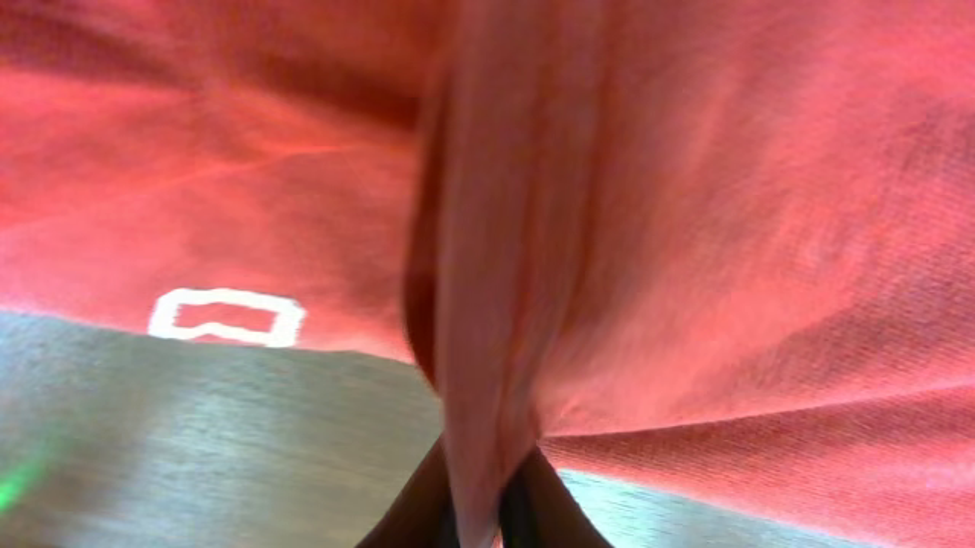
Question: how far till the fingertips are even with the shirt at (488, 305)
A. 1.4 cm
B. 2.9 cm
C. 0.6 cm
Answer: B.

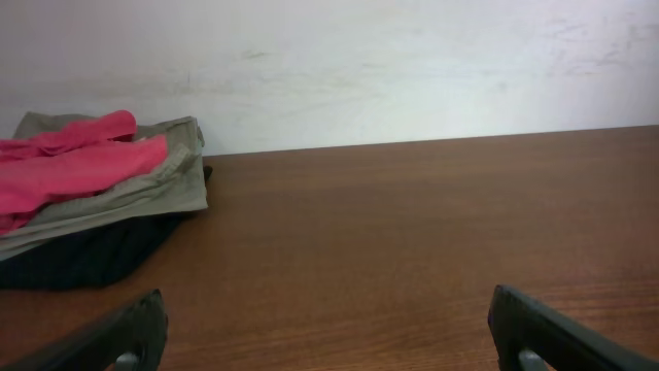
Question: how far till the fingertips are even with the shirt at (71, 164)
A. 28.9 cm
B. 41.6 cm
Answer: A.

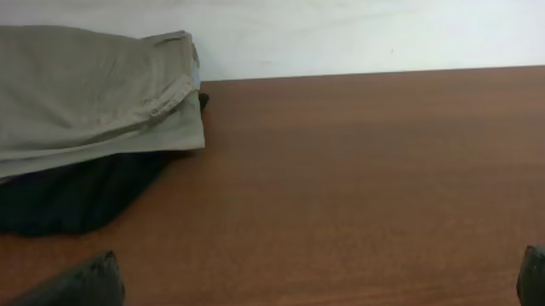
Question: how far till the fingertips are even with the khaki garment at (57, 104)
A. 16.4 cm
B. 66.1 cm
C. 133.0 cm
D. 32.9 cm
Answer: D.

